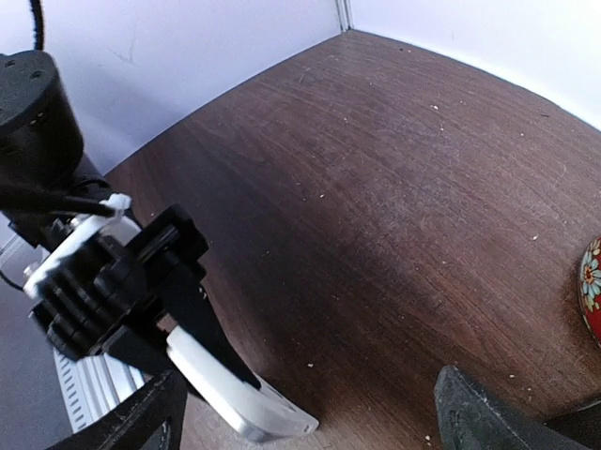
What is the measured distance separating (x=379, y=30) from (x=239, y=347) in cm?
73.0

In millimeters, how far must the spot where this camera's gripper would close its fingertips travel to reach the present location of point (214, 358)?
61

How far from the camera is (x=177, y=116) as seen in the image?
604 mm

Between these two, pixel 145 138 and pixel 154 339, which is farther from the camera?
pixel 145 138

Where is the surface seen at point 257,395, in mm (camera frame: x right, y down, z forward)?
(-21, 75, 123)

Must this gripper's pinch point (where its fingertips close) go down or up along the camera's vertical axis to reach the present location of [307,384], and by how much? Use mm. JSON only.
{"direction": "down", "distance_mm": 87}

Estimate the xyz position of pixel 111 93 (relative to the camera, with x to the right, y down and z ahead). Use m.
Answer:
(-0.364, -0.243, 0.487)

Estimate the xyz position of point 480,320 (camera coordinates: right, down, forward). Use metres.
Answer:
(0.160, 0.089, 0.251)

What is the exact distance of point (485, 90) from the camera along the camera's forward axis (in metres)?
0.444

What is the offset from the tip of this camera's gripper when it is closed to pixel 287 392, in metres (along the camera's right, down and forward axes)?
(-0.017, 0.094, 0.160)

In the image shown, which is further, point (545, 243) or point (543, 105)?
point (543, 105)

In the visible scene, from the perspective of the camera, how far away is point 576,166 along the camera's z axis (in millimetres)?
320

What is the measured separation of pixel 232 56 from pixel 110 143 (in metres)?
0.313

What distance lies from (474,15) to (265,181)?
49.2 cm

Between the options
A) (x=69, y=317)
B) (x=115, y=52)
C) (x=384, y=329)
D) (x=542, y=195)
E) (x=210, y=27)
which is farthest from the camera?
(x=210, y=27)

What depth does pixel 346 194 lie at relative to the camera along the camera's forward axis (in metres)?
0.370

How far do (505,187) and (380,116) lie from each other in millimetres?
209

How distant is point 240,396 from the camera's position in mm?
120

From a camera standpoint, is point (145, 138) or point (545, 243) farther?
point (145, 138)

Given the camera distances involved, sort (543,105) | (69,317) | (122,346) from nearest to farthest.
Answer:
(69,317) < (122,346) < (543,105)

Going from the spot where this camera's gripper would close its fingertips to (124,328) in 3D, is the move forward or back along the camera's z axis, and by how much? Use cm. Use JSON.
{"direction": "forward", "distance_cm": 3.8}

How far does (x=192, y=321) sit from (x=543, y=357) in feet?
0.944

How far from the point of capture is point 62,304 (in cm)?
6.4

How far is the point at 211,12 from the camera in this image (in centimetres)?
51.9

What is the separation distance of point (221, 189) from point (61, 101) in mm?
310

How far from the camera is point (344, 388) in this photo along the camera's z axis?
24.5cm

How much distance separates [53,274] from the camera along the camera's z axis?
2.57 inches
